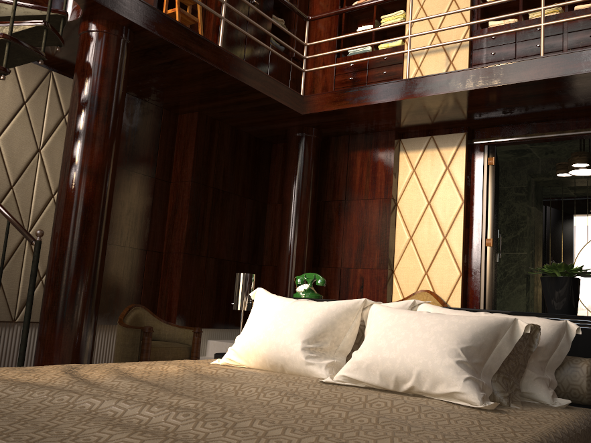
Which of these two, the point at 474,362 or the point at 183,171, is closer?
the point at 474,362

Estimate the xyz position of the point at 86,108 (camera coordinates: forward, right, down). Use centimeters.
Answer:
(344, -120, -65)

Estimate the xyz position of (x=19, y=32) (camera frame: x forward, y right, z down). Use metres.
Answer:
(3.17, -1.47, -1.01)

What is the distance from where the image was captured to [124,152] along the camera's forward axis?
15.5 feet

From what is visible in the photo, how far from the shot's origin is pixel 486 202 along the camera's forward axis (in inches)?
191

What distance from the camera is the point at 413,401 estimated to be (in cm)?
163

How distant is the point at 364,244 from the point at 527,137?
62.6 inches

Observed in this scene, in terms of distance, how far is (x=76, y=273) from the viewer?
3.32 m

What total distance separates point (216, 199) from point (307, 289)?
2481 millimetres

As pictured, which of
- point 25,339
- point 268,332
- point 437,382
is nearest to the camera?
point 437,382

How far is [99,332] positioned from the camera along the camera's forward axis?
4545 millimetres

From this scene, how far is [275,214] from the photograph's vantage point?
5773 millimetres

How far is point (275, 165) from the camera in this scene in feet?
19.3

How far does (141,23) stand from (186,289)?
2230 mm

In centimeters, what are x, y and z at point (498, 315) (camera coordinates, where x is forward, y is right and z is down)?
(212, 73, 34)

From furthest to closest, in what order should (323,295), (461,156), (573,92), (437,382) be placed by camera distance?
(323,295) > (461,156) > (573,92) > (437,382)

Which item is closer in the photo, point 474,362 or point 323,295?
point 474,362

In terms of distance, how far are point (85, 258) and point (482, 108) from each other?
9.92 feet

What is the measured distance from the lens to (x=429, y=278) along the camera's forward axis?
4887 millimetres

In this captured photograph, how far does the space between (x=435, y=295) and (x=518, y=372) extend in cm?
291

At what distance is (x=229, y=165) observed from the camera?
5400 mm

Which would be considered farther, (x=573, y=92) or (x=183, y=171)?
(x=183, y=171)

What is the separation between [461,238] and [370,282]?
847 mm
